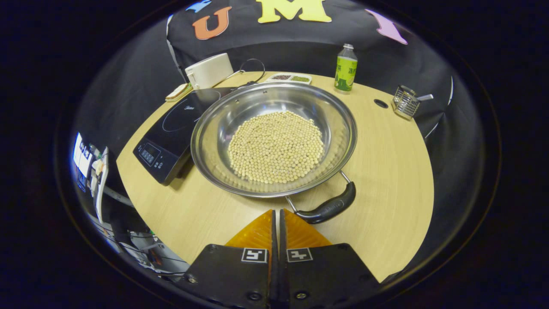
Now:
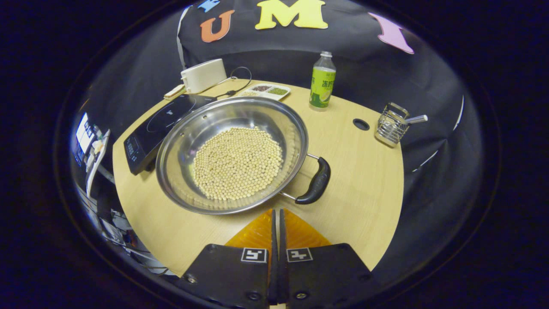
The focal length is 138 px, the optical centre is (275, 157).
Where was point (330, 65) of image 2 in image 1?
[352, 55]
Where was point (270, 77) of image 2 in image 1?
[282, 68]
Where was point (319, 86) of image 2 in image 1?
[346, 73]
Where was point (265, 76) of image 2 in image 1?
[275, 67]
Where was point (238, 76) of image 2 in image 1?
[246, 69]
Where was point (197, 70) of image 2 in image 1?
[204, 65]
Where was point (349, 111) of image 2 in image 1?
[367, 93]
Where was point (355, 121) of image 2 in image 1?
[375, 101]
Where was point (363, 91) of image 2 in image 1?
[370, 75]
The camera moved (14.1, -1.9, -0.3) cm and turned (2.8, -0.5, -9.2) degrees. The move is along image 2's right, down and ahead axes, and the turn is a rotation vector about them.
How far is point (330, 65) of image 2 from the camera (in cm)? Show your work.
Match in image 1: (352, 55)
Lens distortion: too large to triangulate
Depth by eye ≈ 26.5 cm
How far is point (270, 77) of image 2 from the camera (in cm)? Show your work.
Match in image 1: (282, 68)
Lens distortion: too large to triangulate
Depth by eye ≈ 61.3 cm
